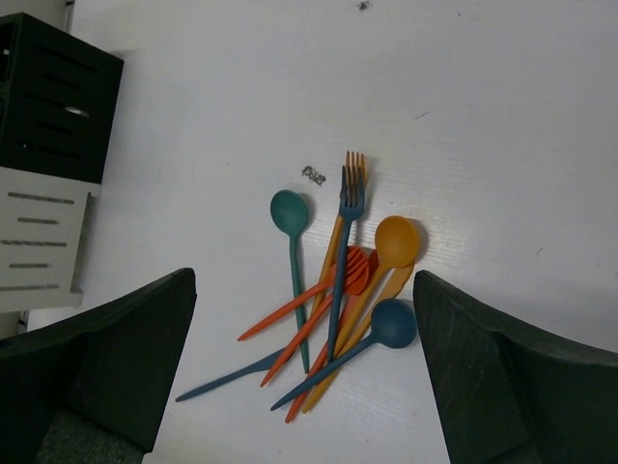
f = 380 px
If y grows downward from the top of the photo, does the fork near [352, 183] have a smaller y than the blue utensil near [393, 321]?
A. yes B. no
A
After rotating the image 180 degrees, would the blue utensil near [393, 321] be shown higher than the fork near [352, 183]?
A. no B. yes
B
